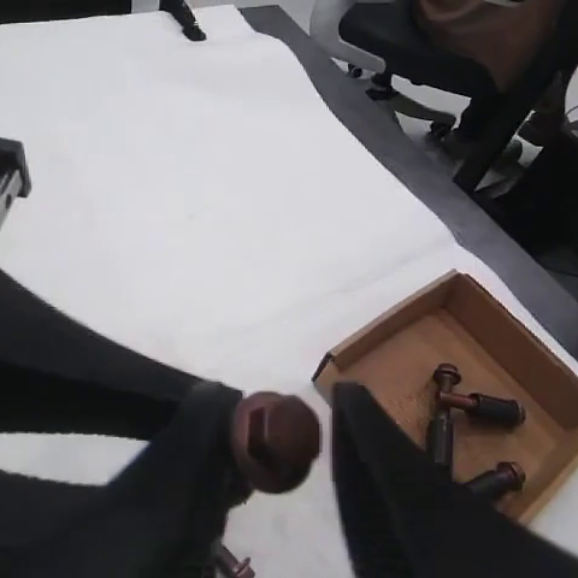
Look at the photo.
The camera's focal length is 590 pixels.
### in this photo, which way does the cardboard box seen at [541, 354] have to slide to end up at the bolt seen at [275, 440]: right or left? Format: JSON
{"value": "left"}

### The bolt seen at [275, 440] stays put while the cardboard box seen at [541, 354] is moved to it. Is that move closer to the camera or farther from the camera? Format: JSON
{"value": "closer"}

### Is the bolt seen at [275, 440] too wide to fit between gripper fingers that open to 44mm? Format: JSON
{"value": false}

